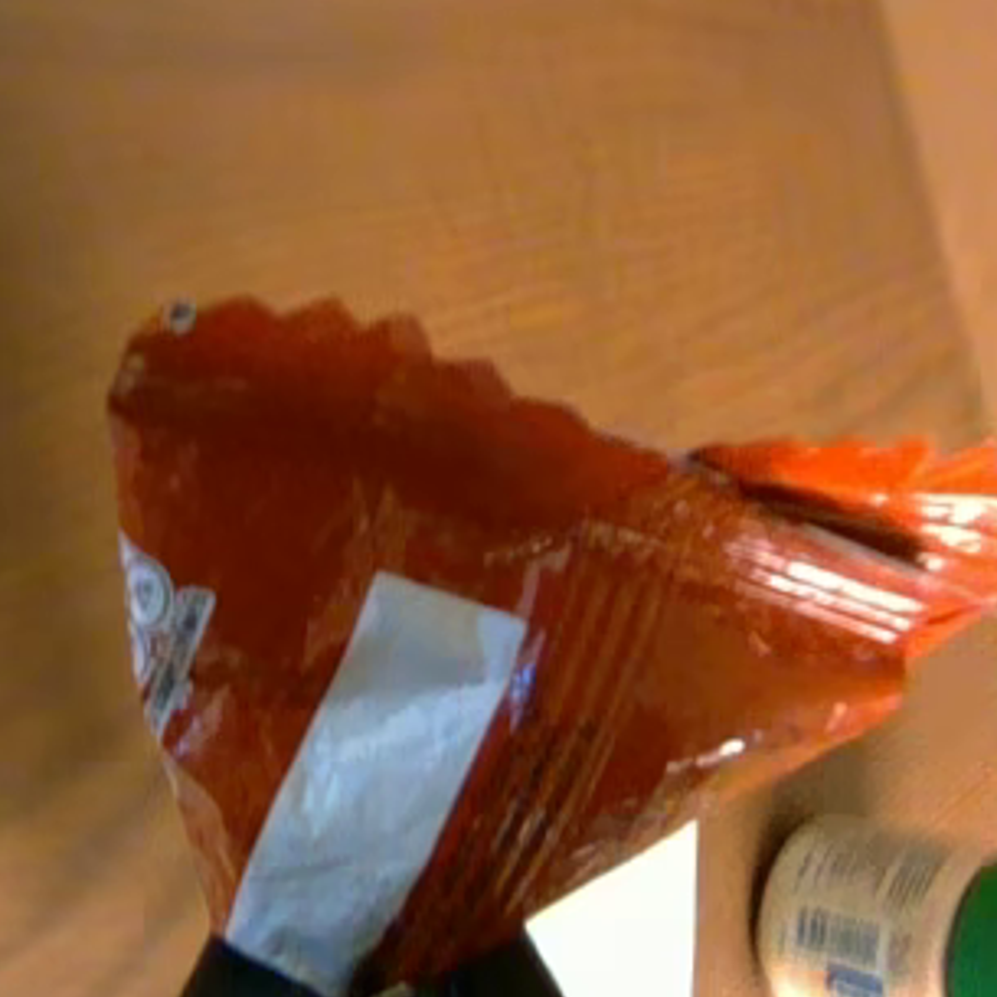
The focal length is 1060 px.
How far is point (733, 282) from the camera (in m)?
0.36
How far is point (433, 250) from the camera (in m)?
0.29
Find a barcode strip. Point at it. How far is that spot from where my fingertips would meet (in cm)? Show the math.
Where the fingertips would meet: pixel (341, 898), depth ≈ 9.5 cm
Barcode strip: pixel (835, 936), depth ≈ 31.1 cm
Ahead = object depth − fingertip depth = 31.1 − 9.5 = 21.6 cm
Right of the fingertips ≈ 14.5 cm
Down from the fingertips ≈ 9.1 cm
Total distance = √(ahead² + right² + down²) = √(21.6² + 14.5² + 9.1²) = 27.6 cm
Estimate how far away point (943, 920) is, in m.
0.29
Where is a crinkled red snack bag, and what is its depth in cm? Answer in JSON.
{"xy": [495, 622], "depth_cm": 6.2}
